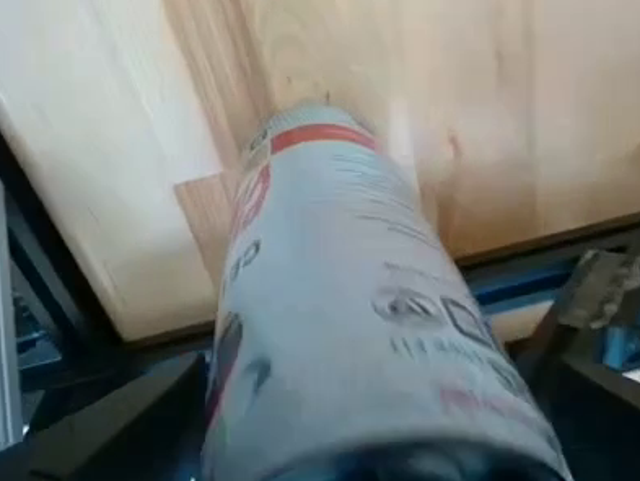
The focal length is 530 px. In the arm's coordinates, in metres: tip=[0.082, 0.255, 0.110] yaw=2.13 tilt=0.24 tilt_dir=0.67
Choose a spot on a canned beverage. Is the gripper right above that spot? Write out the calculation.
Canned beverage: at (385, 476)
Spot straight below the gripper: (354, 169)
Gap right in the image ≈ -0.006 m (measured in the arm's xy plane; from this camera angle, the point appears right of the landing spot)
Gap up in the image ≈ 0.023 m (measured in the arm's xy plane; from this camera angle, the point appears below the landing spot)
Image right, in the arm's axes = (cos(yaw), sin(yaw)) = (cos(2.13), sin(2.13)) = (-0.531, 0.848)
Image up, in the arm's axes = (-sin(yaw), cos(yaw)) = (-0.848, -0.531)
Move = gap right · image right + gap up · image up = -0.006 · (-0.531, 0.848) + 0.023 · (-0.848, -0.531) = (-0.016, -0.017) m
Target = tip + move = (0.082, 0.255) + (-0.016, -0.017) = (0.066, 0.238) m
Distance to move = √((-0.016)² + (-0.017)²) = 0.023 m
Lined up (within 0.02 m)? 0.023 ≥ 0.02, so no
